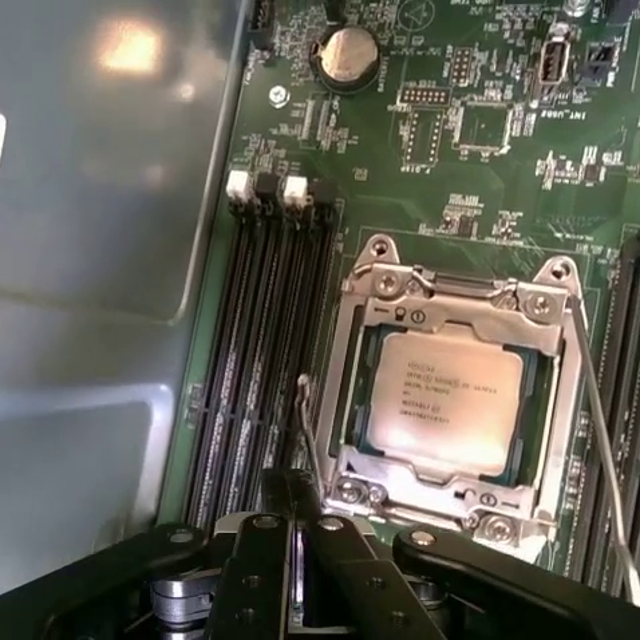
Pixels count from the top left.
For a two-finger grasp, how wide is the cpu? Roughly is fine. approximately 4 centimeters
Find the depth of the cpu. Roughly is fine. approximately 16 centimeters
